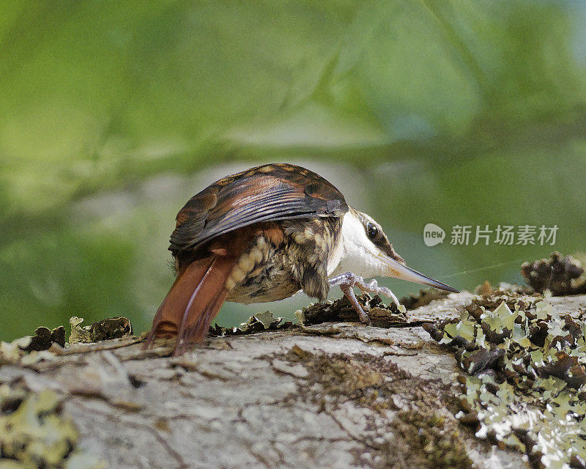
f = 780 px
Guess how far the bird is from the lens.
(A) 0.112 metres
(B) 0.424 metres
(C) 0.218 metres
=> (C) 0.218 metres
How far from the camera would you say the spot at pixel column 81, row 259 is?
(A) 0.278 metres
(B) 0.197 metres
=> (A) 0.278 metres
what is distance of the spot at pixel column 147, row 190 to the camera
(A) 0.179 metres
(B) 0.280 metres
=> (B) 0.280 metres
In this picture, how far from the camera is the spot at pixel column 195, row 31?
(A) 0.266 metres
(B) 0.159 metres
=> (A) 0.266 metres
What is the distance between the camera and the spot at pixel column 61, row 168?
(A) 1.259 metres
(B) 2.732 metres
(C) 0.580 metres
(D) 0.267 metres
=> (D) 0.267 metres
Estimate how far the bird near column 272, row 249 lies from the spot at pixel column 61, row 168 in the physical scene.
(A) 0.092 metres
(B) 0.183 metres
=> (A) 0.092 metres
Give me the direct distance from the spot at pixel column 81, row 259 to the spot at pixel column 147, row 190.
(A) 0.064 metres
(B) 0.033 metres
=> (B) 0.033 metres
